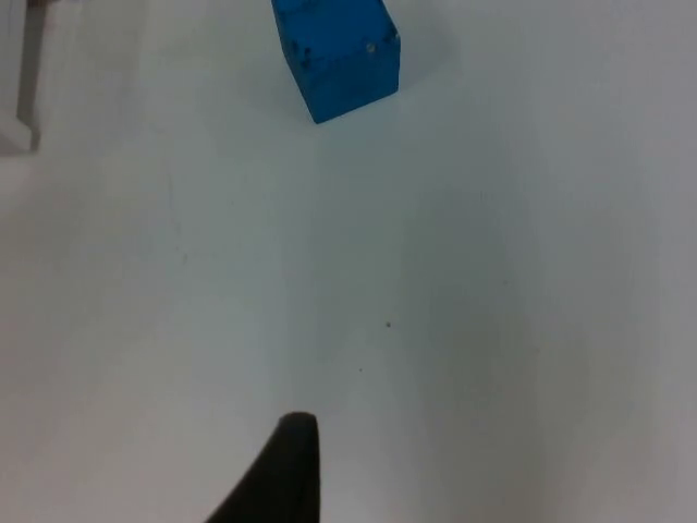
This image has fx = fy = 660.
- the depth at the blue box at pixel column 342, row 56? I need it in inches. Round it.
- Somewhere near 13 in.
